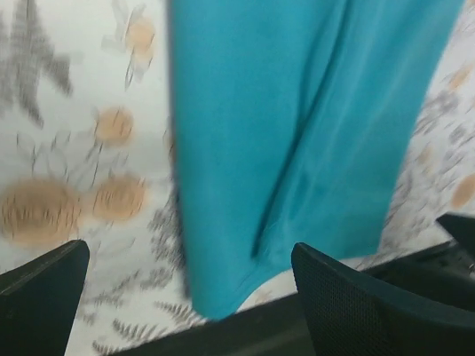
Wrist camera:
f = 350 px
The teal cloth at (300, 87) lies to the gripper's right.
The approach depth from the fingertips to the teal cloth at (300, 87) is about 10.2 cm.
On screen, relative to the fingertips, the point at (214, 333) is lower.
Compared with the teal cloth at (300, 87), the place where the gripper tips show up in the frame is lower.
